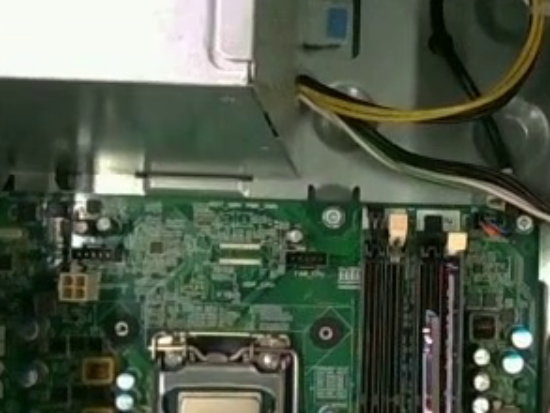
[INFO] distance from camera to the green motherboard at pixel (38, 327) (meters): 0.283
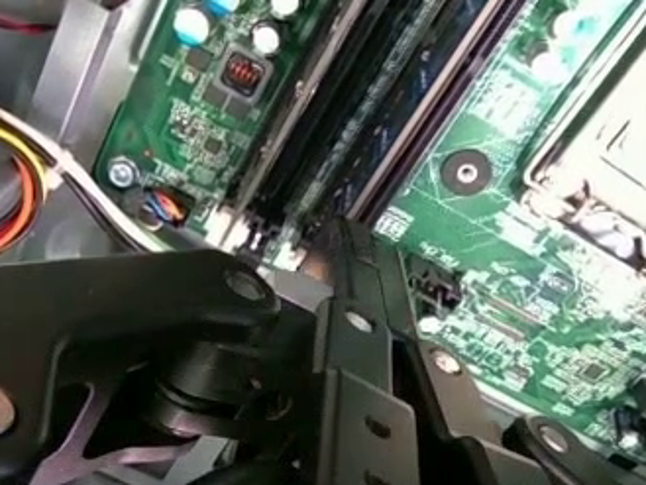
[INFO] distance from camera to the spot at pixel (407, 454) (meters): 0.091
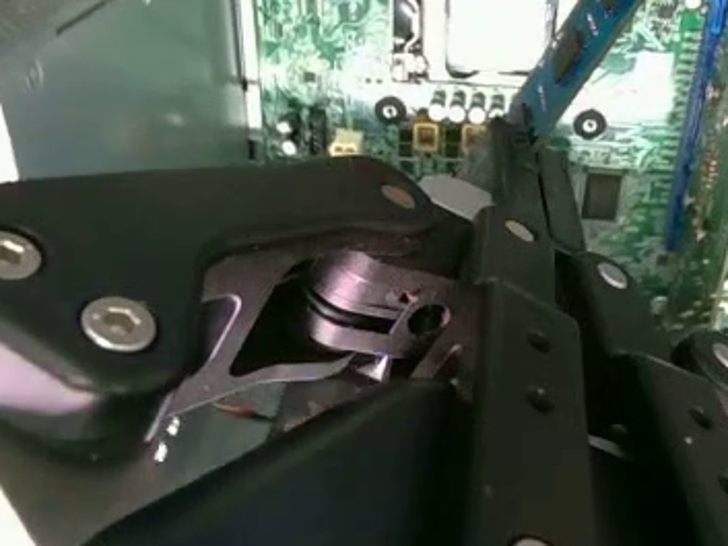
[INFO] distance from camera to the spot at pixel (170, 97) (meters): 0.253
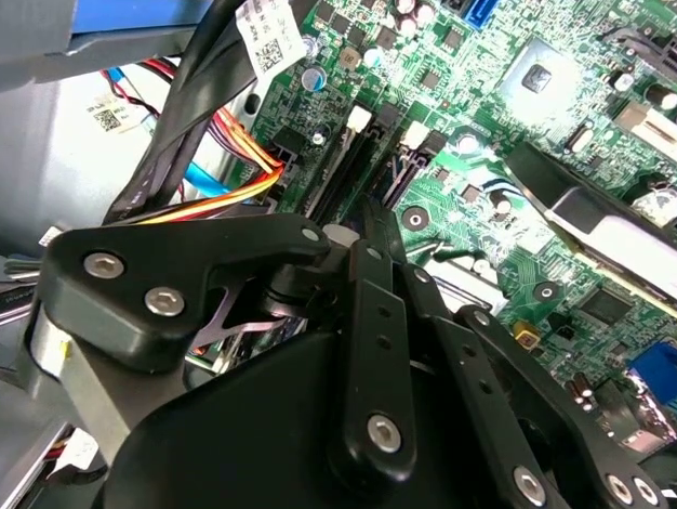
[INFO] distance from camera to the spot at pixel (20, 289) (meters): 0.154
